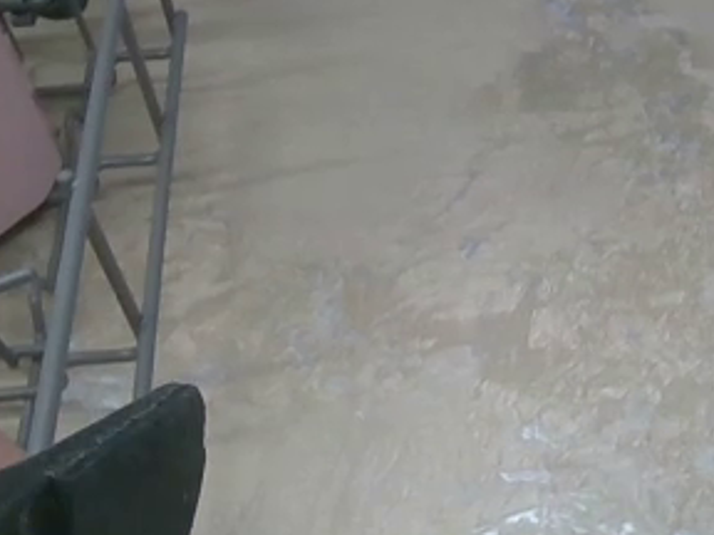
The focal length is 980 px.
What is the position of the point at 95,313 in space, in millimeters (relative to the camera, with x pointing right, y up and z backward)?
(-84, -15, -333)

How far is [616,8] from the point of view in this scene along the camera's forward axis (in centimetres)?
41.4

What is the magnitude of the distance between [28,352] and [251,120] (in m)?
0.125

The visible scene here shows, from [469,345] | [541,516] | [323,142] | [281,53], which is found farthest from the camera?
[281,53]

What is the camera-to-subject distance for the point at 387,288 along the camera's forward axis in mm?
328

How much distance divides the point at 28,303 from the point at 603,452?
194 mm

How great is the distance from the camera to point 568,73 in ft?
1.280

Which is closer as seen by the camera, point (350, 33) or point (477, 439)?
point (477, 439)

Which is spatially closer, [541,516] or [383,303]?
[541,516]

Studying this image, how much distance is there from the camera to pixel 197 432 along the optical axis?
0.502 ft

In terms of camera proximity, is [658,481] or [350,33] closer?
[658,481]

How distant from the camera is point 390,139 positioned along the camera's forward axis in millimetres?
375

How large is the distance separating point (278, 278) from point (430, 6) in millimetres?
159

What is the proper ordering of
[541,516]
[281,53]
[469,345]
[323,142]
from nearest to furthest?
[541,516] < [469,345] < [323,142] < [281,53]

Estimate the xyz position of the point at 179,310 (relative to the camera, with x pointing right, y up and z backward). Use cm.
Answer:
(-5.7, -1.5, -33.1)

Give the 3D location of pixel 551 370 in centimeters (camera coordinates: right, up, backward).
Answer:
(6.1, -3.2, -30.1)

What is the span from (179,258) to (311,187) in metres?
0.054

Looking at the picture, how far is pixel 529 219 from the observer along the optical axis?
34.2 centimetres

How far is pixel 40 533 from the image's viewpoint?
0.102 meters

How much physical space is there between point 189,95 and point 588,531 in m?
0.237

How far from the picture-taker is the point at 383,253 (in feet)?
1.111

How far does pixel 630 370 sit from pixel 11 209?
0.214 meters

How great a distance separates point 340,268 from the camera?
0.336m
